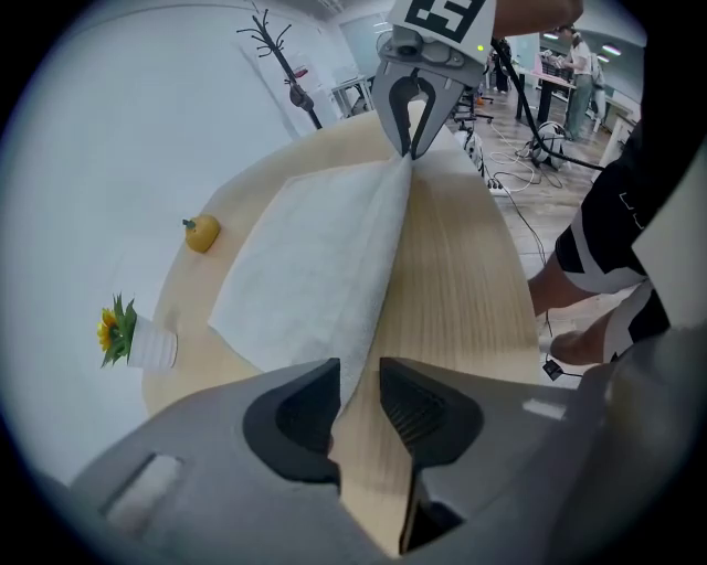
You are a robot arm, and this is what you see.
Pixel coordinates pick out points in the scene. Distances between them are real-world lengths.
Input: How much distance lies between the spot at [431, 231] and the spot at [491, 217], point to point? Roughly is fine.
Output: 6cm.
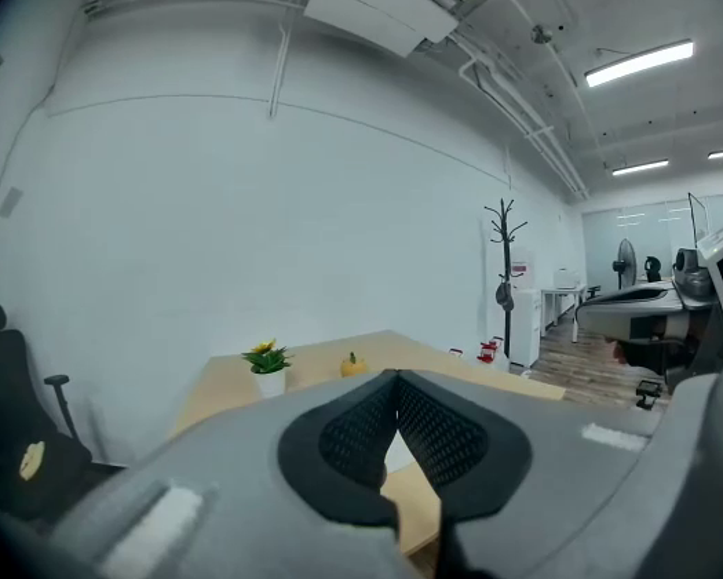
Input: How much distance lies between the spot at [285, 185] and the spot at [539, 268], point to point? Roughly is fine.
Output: 304cm.
